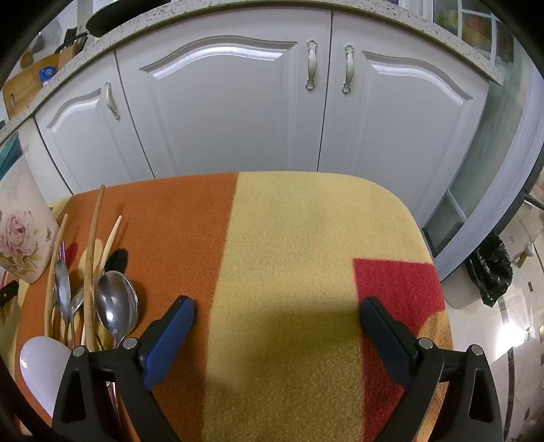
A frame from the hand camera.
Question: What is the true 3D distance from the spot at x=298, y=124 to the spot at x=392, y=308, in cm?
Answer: Looks like 40.2 centimetres.

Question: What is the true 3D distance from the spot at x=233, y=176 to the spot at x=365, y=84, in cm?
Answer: Looks like 35.1 centimetres.

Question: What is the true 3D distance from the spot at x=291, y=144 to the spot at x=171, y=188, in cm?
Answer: Looks like 33.1 centimetres.

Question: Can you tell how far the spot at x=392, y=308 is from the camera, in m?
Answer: It's 0.107 metres away.

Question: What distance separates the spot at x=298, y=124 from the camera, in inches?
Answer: Depth: 15.3 inches.

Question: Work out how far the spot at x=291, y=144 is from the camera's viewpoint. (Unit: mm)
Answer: 428 millimetres.

